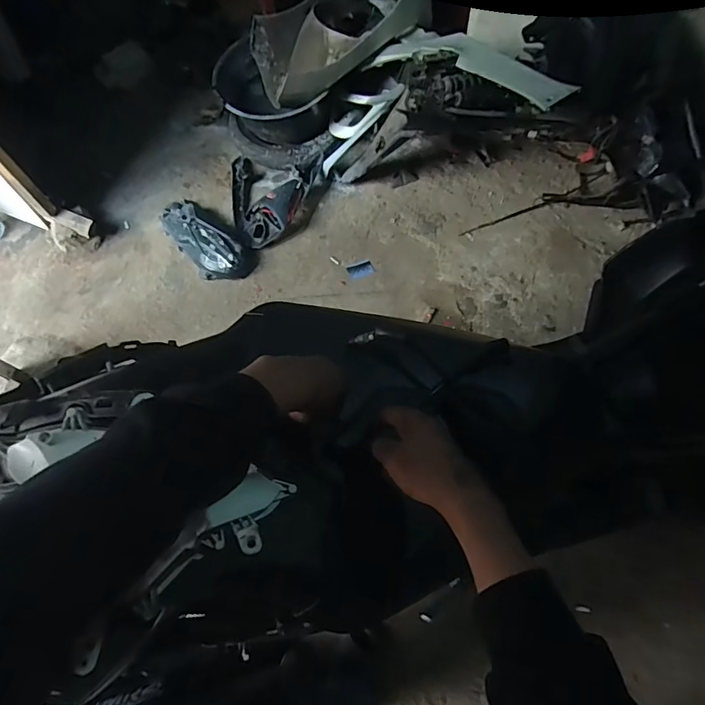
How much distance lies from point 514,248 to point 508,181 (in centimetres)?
26.6

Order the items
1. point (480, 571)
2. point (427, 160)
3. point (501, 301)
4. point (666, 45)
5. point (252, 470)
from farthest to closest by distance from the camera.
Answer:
point (427, 160) > point (501, 301) > point (666, 45) > point (252, 470) > point (480, 571)

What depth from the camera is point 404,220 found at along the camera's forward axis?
1666 mm

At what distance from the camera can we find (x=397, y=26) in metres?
1.471

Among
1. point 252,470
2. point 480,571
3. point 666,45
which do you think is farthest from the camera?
point 666,45

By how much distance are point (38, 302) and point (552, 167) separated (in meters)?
1.861

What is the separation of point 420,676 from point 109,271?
1546 millimetres

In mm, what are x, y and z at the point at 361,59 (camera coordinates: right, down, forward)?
(29, -929, 1499)

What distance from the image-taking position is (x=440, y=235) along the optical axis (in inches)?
64.08

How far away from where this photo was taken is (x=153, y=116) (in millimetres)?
1922

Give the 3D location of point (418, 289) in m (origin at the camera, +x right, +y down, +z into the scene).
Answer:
(0.220, -0.207, 1.568)

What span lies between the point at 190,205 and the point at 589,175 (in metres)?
1.409

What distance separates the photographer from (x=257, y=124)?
167.3cm

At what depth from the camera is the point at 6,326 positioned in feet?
5.275

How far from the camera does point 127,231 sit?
1720 millimetres

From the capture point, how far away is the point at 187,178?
5.855 feet

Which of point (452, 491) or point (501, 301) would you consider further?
point (501, 301)

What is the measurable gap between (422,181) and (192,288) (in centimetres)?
89.9

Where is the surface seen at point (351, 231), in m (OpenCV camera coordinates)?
(-0.004, -0.426, 1.663)

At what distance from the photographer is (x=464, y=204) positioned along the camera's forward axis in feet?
5.464

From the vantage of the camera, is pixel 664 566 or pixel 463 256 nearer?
pixel 664 566

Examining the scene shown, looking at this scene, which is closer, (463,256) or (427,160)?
(463,256)

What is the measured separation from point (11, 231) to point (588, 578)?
2.257 metres
